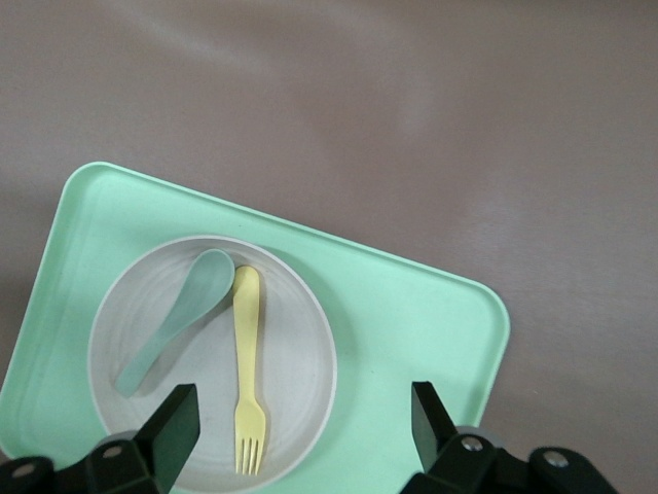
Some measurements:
Question: In the left-right direction, how far is the plate at 295,373 from the fingers?
Answer: 0.7 inches to the left

Question: Given the gripper's current pointing direction, how far ahead of the fingertips is the tray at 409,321?
1) 3.1 inches
2) 5.8 inches
3) 21.0 inches
4) 11.0 inches
Answer: 2

Question: Left of the end effector or right of it, where's the tray?
1) left
2) right
Answer: 2

Question: Is the fork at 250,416 left or right of the robot hand?
1) left
2) right
Answer: 1

